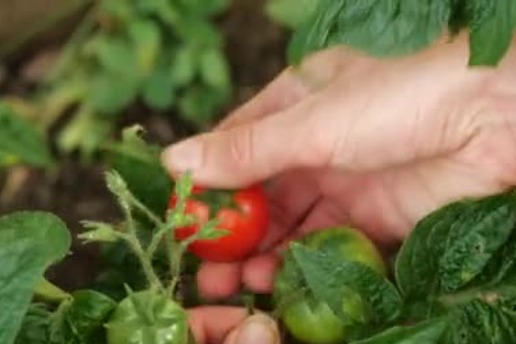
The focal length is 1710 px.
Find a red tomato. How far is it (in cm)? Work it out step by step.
Position in the image: (230, 219)
Opposite edges: (174, 233), (267, 215)
Apparent size = sqrt((267 - 174)^2 + (233 - 215)^2) = 95 px
Physical size: about 3.8 cm
Distance = focal length * physical size / apparent size = 1710 * 3.8 / 95 = 68.4 cm
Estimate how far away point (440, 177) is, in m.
0.719
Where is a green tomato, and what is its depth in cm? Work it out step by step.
Position in the image: (315, 310)
Opposite edges: (297, 339), (357, 230)
Apparent size = sqrt((357 - 297)^2 + (339 - 230)^2) = 124 px
Physical size: about 4.7 cm
Distance = focal length * physical size / apparent size = 1710 * 4.7 / 124 = 64.8 cm
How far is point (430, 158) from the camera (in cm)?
71.9
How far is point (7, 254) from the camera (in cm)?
50.9
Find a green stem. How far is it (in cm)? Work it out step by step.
Position in the image: (138, 246)
Opposite edges: (120, 197), (158, 288)
Apparent size = sqrt((158 - 120)^2 + (288 - 197)^2) = 99 px
Physical size: about 3.4 cm
Distance = focal length * physical size / apparent size = 1710 * 3.4 / 99 = 58.7 cm
